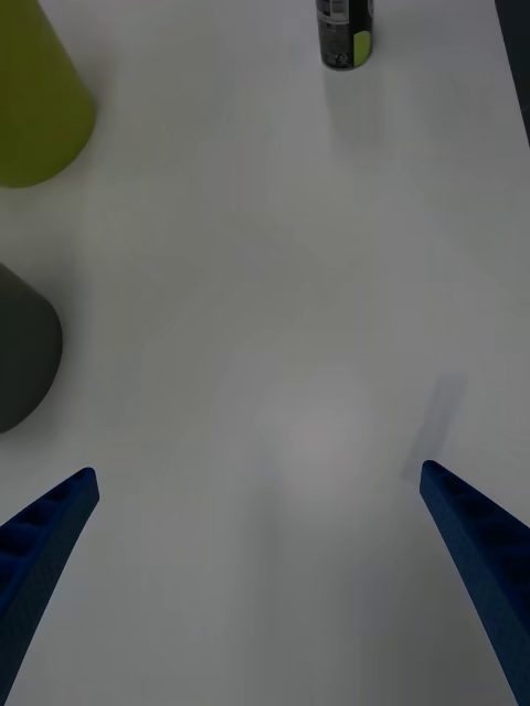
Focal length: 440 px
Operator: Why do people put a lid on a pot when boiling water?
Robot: A lid traps heat and steam, so the water boils faster.
Operator: Guess how far the point located at x=24, y=348 is from the lens. Give it in meters. Use a full sentence.
Robot: Looking through the camera, the point located at x=24, y=348 is about 0.359 meters away.
Operator: For the log: distance between the spot at x=310, y=535 and the can located at x=346, y=31? Give it in meters. Use a full sentence.
Robot: Taking depth into account, the spot at x=310, y=535 and the can located at x=346, y=31 are 0.453 meters apart.
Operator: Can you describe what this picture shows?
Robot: Two blue gripper fingers reach over a mostly empty pale surface, with a yellow-green object and a dark gray one at the left and a small dark cylinder with printed markings at the top.
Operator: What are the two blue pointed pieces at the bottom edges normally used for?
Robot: They look like gripper fingers, which are used for grasping and holding objects.
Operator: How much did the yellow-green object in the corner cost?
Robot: I can't tell its price from a photo.
